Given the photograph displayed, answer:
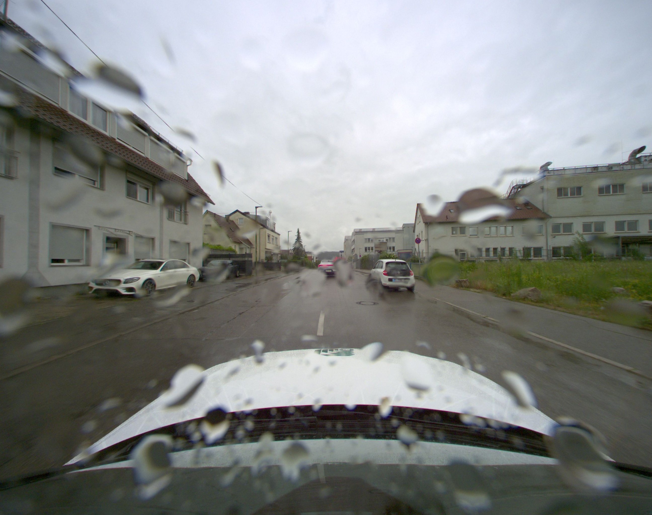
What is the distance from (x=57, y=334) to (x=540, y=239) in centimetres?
4488

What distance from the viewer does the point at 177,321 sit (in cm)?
619

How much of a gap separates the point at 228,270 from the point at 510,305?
1657 cm

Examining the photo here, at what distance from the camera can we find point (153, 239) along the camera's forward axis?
14066 millimetres

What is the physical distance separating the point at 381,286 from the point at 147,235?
13.0 metres

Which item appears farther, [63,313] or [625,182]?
[625,182]

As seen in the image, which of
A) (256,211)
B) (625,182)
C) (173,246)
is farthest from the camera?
(625,182)

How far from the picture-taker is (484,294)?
9.65m

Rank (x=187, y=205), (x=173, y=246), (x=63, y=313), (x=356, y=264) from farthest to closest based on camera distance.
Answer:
1. (x=356, y=264)
2. (x=187, y=205)
3. (x=173, y=246)
4. (x=63, y=313)

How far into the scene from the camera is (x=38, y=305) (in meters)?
7.34

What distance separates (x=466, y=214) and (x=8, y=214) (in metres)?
42.1

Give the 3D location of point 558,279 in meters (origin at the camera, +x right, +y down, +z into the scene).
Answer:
(9.89, 0.98, 10.60)

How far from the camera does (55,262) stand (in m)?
8.93

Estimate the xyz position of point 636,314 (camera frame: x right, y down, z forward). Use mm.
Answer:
(6672, 1252, 5317)

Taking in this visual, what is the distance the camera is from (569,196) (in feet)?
108

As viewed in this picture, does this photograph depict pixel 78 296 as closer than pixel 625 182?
Yes

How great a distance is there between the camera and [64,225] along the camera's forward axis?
932cm

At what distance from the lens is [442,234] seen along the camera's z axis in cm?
3633

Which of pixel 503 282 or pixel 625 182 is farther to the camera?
pixel 625 182

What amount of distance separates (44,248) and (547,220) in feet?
155

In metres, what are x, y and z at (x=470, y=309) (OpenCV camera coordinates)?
(4.20, 1.58, 7.36)

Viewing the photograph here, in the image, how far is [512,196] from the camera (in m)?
42.7

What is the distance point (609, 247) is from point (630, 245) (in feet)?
7.33
